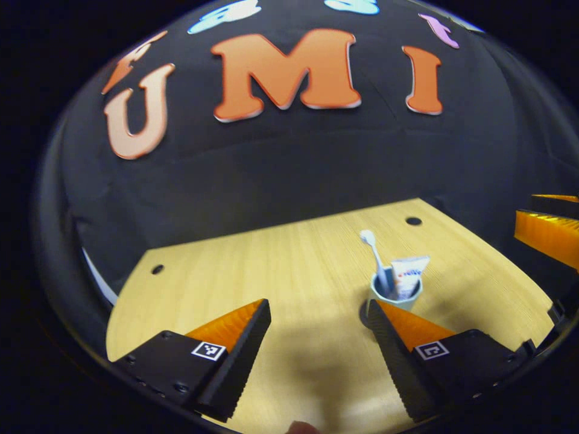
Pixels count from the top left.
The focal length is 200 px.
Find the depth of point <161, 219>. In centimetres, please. 47.3
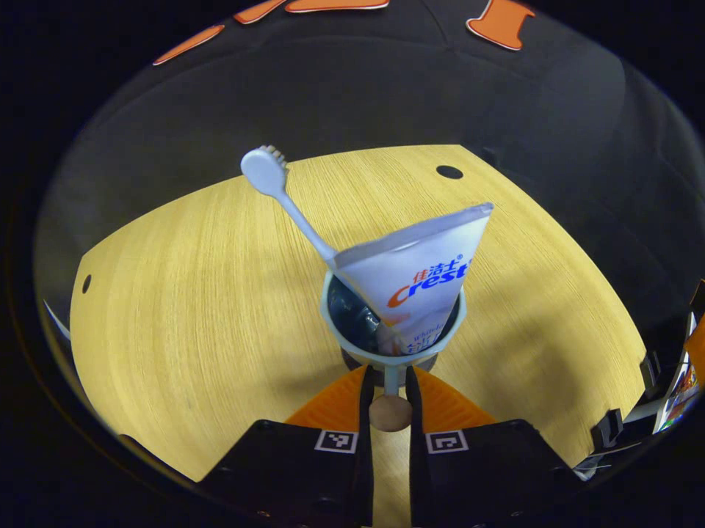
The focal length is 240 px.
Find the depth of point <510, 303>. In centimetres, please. 22.9
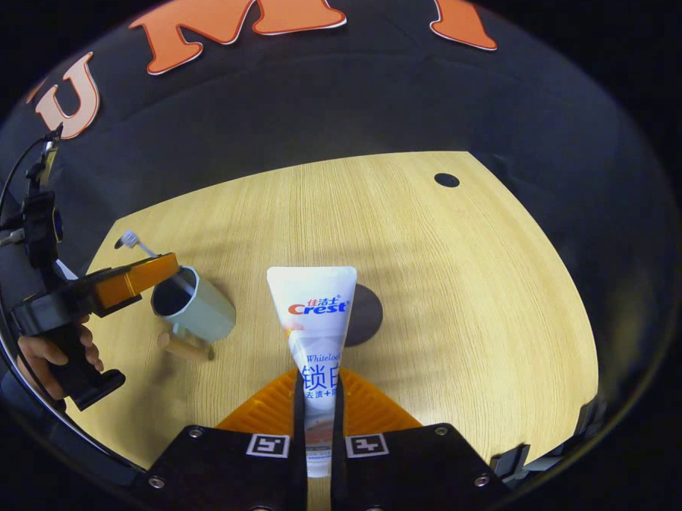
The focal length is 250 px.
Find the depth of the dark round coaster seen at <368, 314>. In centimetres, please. 26.8
